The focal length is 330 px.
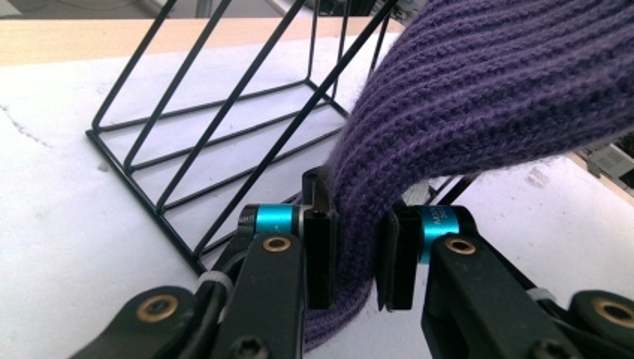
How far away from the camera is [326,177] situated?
98 mm

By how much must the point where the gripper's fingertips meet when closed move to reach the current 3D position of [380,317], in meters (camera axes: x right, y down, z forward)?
(0.025, 0.069, 0.064)

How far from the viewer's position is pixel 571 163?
45.6 cm

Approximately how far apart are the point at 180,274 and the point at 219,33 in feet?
0.90

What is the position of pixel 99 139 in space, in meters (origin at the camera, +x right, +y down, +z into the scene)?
(-0.120, -0.022, 0.177)

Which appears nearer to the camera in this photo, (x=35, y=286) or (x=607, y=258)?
(x=35, y=286)

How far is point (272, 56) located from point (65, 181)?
21.9 cm

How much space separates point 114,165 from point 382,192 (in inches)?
6.03

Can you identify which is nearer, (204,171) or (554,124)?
(554,124)

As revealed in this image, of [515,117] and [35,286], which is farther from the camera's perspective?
[35,286]

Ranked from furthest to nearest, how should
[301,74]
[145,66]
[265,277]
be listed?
[301,74], [145,66], [265,277]

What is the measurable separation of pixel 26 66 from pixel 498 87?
25.5cm

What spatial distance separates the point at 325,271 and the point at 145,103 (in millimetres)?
188

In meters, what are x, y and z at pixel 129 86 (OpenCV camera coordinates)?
(-0.127, -0.063, 0.218)

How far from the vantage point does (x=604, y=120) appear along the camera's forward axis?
6.9 centimetres

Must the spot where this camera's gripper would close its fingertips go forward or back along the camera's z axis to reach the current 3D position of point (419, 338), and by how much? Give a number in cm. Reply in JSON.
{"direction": "forward", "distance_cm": 6.5}

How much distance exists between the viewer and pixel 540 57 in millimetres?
73

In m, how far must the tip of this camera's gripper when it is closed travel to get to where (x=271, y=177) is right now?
0.11

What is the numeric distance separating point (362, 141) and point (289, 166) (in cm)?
14.4

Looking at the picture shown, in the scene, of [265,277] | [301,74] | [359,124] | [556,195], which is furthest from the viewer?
[556,195]

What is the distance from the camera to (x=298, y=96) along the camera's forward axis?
0.29 metres

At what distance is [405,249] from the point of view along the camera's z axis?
0.08m

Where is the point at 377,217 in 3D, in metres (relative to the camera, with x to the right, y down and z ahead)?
(0.016, 0.010, 0.087)

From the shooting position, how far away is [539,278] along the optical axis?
0.838ft

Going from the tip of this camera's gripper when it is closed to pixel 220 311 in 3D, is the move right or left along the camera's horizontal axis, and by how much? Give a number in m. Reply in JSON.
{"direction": "left", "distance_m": 0.027}

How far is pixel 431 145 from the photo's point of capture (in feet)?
0.26

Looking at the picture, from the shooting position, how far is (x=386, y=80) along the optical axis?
88mm
